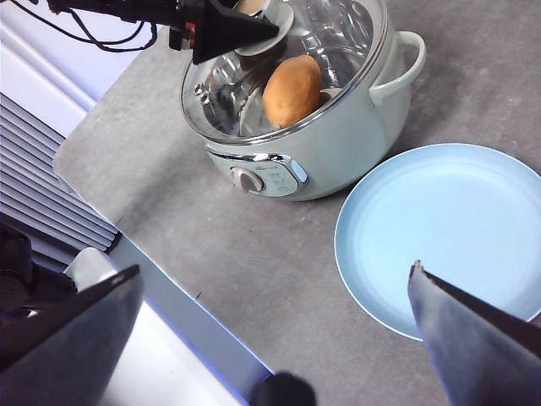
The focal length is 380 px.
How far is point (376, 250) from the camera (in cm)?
39.4
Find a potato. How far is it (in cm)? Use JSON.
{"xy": [292, 90], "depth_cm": 42.4}
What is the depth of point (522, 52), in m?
0.435
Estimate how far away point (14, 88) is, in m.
1.242
